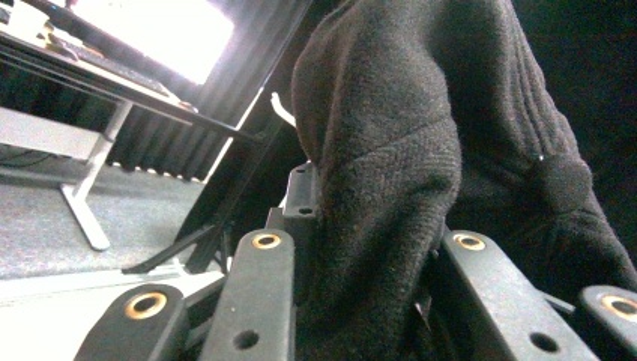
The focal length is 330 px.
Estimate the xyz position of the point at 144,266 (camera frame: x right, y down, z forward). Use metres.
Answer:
(-0.789, 0.390, 1.474)

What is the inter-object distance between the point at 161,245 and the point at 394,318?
195.2cm

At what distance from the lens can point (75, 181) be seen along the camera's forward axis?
5.969 feet

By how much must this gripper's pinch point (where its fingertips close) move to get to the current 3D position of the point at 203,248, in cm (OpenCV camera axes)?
(-57.5, 32.6, 148.6)

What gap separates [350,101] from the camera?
7.9cm

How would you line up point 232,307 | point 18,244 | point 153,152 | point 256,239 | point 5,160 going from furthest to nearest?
point 153,152 → point 5,160 → point 18,244 → point 256,239 → point 232,307

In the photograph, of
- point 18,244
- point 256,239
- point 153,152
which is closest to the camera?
point 256,239

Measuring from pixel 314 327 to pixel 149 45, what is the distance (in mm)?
1772

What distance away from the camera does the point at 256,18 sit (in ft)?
6.83

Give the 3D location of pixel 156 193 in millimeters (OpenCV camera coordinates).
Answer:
(-1147, 87, 2308)

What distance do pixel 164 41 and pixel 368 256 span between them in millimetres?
1794

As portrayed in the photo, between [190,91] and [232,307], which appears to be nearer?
[232,307]

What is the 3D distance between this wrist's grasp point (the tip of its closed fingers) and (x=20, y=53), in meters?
1.05

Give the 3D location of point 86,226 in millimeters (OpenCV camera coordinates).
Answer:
(-1091, 213, 1520)

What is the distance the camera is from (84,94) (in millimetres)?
1760

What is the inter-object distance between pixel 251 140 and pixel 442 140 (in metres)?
1.46

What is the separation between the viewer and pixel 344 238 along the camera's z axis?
0.07 m

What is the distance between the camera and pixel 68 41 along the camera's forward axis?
124.3cm

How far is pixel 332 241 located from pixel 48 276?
154.7cm

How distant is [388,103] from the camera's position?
0.08 meters

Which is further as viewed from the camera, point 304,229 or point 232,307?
point 304,229

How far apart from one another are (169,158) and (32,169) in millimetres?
934

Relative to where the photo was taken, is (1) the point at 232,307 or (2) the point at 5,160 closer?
(1) the point at 232,307

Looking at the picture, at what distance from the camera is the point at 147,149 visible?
2404 millimetres

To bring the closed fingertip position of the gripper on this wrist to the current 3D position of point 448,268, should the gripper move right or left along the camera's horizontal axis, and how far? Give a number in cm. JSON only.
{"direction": "right", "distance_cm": 1.9}

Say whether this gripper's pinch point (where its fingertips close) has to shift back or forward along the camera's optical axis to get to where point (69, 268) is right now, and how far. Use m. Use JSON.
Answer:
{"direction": "forward", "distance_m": 1.171}

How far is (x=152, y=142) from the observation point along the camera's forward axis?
2.40 meters
